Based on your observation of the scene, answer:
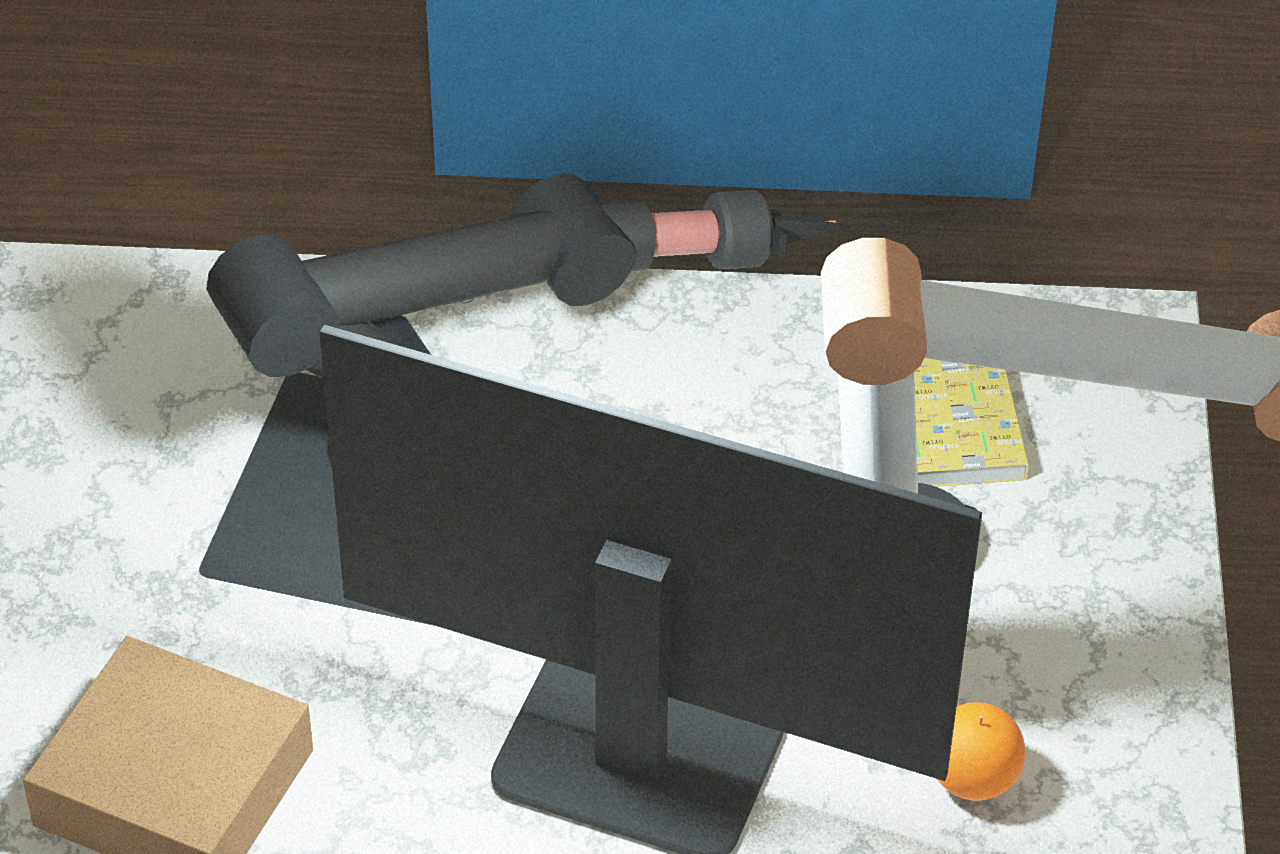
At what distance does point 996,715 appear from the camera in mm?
2768

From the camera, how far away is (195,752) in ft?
9.001

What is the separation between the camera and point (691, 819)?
2.769 m

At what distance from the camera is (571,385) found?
122.62 inches

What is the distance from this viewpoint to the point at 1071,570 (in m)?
2.969

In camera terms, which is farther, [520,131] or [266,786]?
[520,131]

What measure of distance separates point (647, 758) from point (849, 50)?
1.527 m

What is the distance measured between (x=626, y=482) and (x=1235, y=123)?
2.014m

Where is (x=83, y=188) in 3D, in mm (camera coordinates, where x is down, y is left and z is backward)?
(-308, 718, -4257)

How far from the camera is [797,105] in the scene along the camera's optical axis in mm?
4153

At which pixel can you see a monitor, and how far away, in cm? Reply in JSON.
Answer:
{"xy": [647, 588], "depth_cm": 260.4}

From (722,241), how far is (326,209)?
1264 mm

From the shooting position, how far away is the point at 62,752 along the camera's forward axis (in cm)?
274.2

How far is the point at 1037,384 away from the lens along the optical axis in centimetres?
312.1

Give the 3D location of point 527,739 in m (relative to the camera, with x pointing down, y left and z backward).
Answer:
(0.267, 0.096, -2.823)

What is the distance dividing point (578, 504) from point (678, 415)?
19.65 inches

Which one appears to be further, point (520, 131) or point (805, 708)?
point (520, 131)

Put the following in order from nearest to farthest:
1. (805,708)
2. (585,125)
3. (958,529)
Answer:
(958,529)
(805,708)
(585,125)
